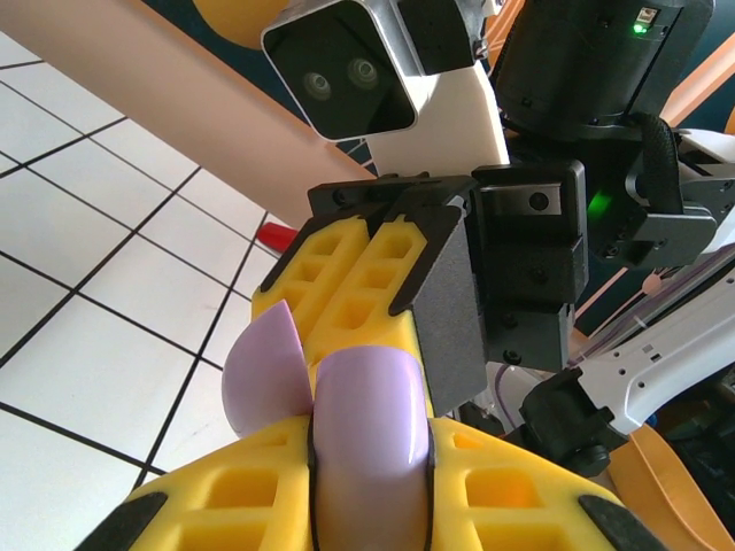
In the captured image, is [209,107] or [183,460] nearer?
[183,460]

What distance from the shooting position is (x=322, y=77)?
0.14 metres

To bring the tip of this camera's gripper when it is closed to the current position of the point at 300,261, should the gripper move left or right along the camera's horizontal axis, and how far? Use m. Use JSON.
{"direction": "left", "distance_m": 0.022}

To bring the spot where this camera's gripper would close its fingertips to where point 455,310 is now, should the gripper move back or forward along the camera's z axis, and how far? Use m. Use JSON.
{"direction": "forward", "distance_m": 0.033}

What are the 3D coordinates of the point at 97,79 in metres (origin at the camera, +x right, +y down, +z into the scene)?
(-0.343, -0.254, 0.575)

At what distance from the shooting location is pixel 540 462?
74mm

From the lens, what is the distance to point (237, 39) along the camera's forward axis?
56.1cm

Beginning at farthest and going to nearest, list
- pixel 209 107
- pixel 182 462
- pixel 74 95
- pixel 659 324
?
pixel 209 107 > pixel 74 95 > pixel 659 324 > pixel 182 462

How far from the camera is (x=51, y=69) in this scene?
1.679 ft

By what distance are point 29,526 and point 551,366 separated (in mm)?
251

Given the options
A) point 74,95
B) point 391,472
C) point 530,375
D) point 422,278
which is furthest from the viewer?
point 530,375

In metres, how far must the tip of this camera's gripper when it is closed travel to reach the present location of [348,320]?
0.04

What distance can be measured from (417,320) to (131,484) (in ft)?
0.77

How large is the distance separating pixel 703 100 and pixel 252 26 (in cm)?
57.5

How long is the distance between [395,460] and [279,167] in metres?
0.61

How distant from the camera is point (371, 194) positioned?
0.535ft

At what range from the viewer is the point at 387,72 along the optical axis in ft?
0.42

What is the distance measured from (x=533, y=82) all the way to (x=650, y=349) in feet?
1.06

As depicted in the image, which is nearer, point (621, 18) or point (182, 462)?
point (621, 18)

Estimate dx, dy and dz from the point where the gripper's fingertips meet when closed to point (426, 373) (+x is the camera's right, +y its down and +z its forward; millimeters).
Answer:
(14, -10, 23)

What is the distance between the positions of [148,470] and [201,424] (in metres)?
0.05

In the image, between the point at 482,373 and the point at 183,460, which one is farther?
the point at 183,460

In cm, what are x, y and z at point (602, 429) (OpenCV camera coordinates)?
(21.1, 13.5, 40.2)

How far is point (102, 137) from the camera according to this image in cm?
48.4

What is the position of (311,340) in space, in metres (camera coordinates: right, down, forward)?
(-0.014, 0.016, 0.115)

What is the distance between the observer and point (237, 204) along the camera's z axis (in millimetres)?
569

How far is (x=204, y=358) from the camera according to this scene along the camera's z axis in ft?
1.19
